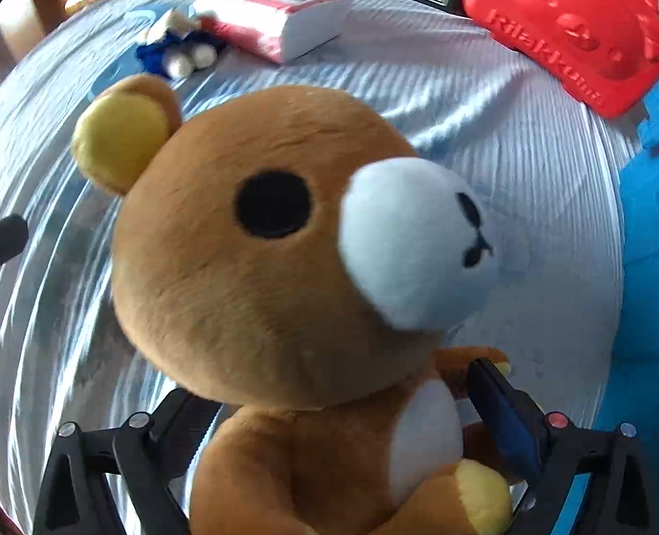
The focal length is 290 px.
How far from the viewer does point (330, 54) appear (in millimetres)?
201

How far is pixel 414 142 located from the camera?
178 millimetres

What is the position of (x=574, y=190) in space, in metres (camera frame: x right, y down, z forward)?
(0.225, -0.074, 0.194)

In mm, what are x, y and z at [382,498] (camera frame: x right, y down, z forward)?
(13, 59, 57)

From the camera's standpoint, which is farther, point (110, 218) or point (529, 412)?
point (110, 218)

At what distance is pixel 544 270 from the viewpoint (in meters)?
0.165

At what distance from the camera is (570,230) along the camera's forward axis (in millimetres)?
180

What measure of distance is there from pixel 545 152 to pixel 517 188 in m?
0.077

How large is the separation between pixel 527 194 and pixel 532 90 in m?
0.182

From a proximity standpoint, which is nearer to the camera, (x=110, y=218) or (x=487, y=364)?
(x=487, y=364)

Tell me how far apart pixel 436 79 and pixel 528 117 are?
4.10 inches

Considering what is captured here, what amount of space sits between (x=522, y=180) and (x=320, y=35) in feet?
0.682

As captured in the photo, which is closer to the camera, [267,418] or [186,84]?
[267,418]

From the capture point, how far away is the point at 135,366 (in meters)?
0.123

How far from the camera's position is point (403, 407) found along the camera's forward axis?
0.069m

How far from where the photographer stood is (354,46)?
0.208m

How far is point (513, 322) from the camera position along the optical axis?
15.2 cm

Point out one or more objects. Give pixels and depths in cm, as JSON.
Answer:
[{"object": "brown plush bear", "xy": [260, 277], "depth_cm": 5.2}]
